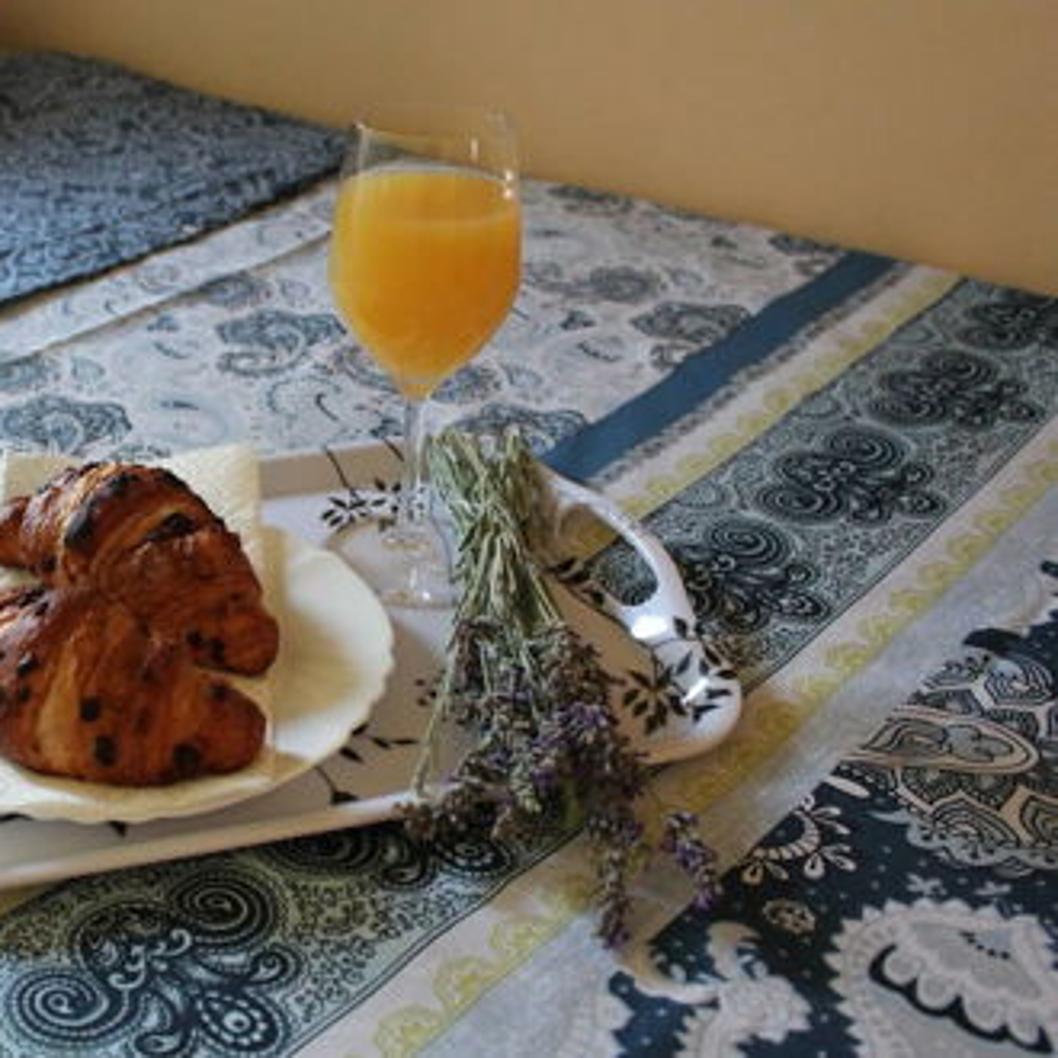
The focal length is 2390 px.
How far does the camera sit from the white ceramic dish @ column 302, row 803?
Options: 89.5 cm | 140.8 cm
89.5 cm
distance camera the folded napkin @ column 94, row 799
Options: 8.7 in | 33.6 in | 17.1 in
33.6 in
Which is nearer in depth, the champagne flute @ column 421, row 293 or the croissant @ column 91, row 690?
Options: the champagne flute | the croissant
the croissant
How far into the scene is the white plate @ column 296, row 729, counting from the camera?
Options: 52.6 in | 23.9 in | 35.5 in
35.5 in
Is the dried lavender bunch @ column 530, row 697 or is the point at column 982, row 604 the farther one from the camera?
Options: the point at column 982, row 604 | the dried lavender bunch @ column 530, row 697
the point at column 982, row 604
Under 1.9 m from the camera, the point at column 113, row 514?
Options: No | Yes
Yes
